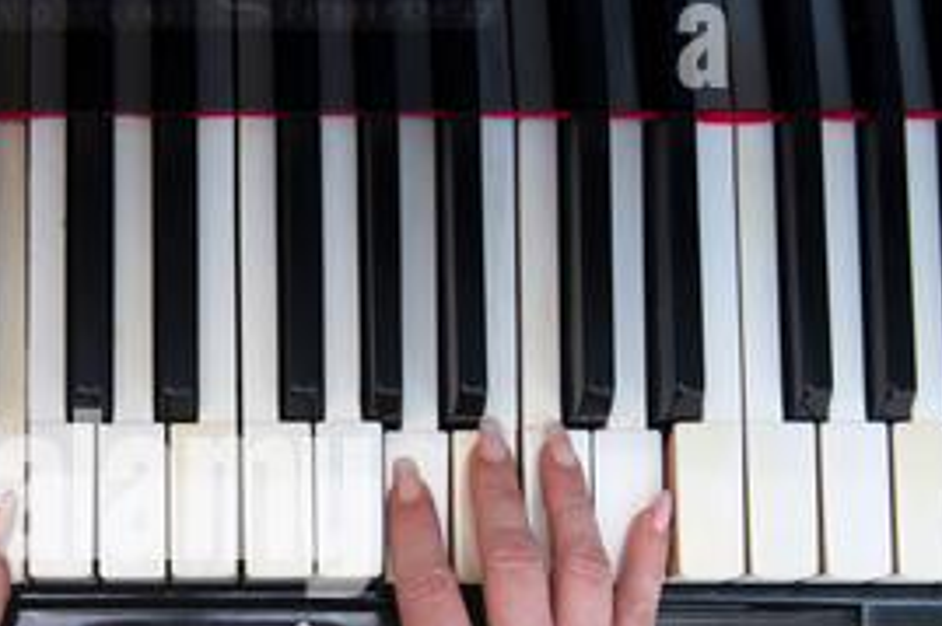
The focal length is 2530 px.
Does the black piano key at <379, 267> measure wider than 22 millimetres across?
No

Determine the length of the white piano key at <131, 379>. Give it in millimeters.
Around 144 millimetres

I'd like to know the distance between the white piano key at <131, 379> and the black piano key at <379, 267>. Give it in millimeters.
Around 85 millimetres

What is the distance between the camera and the black piano key at <379, 267> (millimeters)?
Around 791 millimetres

